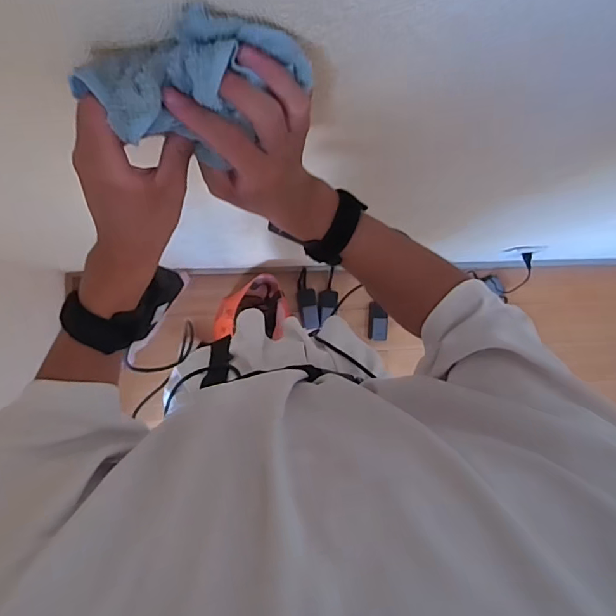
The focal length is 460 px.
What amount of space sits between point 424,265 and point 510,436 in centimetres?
17.9

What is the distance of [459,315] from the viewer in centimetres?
39.2

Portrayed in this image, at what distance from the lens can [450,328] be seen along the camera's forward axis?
39.3 centimetres

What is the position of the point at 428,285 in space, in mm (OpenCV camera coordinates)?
(110, -20, 415)

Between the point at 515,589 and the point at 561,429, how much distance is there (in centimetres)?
11.2

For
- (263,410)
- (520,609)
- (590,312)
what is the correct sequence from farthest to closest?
(590,312) > (263,410) > (520,609)

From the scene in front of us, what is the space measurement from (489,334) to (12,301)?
2.360 feet

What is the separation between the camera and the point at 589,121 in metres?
0.996

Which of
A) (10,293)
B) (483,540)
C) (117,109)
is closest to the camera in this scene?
(483,540)

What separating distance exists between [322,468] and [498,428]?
0.120m

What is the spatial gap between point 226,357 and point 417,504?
15.43 inches

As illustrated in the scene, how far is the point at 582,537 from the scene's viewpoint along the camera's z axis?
22.2cm

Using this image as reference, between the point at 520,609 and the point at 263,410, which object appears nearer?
the point at 520,609

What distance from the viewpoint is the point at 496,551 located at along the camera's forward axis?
219 mm

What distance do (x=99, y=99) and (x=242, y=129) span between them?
8.2cm

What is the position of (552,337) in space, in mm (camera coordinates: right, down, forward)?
(1032, 124, 1921)

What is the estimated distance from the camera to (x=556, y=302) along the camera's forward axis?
1803 millimetres

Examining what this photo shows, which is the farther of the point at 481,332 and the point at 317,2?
the point at 481,332

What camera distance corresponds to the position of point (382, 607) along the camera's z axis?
0.203m

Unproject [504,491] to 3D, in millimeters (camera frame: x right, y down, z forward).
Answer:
(106, 99, 246)

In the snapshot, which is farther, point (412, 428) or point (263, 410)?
point (263, 410)

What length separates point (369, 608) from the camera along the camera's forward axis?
0.662 ft

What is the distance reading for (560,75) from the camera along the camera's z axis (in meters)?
0.987
